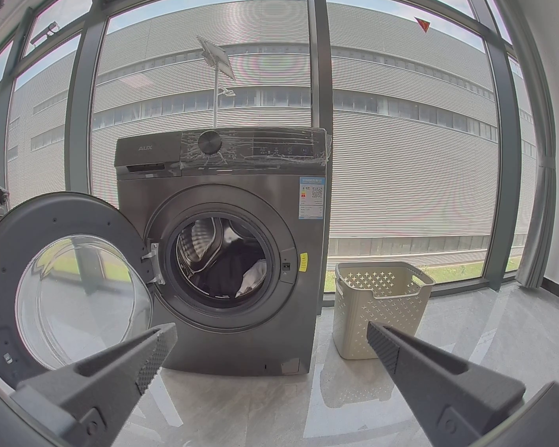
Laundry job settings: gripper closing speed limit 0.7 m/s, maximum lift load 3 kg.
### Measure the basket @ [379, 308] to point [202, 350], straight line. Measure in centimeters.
64.3 cm

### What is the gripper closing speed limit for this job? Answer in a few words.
0.7 m/s

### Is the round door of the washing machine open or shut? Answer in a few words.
It is open

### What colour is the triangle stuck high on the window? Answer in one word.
Red

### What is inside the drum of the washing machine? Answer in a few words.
Dark and white laundry

